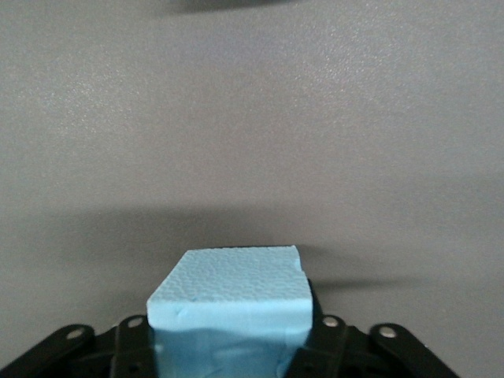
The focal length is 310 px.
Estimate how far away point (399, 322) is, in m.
0.172
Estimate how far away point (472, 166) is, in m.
0.159
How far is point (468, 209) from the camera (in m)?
0.162
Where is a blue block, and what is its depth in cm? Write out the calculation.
Pixel: (230, 313)
Endpoints: (147, 312), (312, 312)
Apparent size = 312 - 147 = 165 px
Physical size ≈ 5.8 cm
Depth = focal length × physical size / apparent size = 310 × 5.8 / 165 = 10.9 cm
